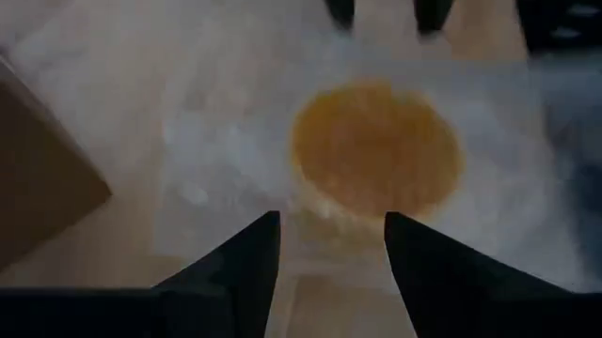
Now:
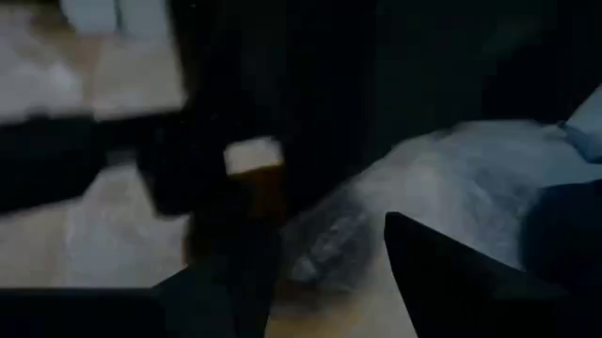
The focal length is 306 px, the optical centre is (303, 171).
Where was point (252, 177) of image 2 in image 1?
moved
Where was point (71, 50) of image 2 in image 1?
out of view
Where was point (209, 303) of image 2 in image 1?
on the gripper
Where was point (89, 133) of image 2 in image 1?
moved
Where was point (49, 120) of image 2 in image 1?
moved
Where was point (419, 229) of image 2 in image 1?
on the gripper
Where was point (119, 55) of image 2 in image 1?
out of view
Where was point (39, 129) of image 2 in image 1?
moved
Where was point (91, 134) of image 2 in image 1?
moved
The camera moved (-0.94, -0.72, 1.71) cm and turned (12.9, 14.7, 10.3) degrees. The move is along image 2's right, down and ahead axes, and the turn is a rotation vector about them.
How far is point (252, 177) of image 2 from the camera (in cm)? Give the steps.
Match in image 1: it moved, so can't triangulate
Depth ~ 11.2 cm
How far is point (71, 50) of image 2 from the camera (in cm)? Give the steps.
Match in image 1: out of view, so can't triangulate
Depth ~ 41.1 cm
